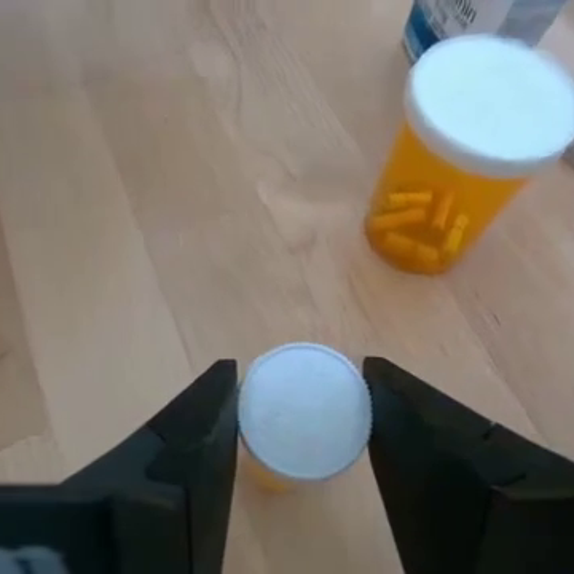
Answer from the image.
true width of the small orange bottle at 491,126 (cm):
3.9
the small orange bottle at 491,126 vs the white cap at 303,396 closest:
white cap
